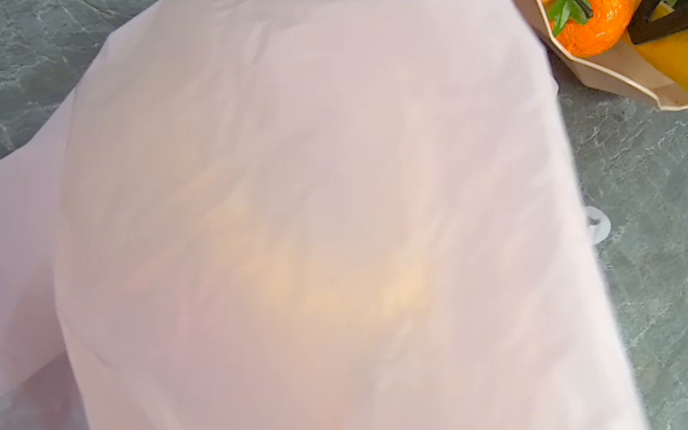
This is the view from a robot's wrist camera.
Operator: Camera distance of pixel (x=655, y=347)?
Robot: 0.350 m
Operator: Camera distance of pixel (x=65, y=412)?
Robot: 0.220 m
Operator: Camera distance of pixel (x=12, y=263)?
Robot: 0.237 m
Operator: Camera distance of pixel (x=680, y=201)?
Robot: 0.418 m
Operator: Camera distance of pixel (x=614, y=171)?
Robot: 0.401 m
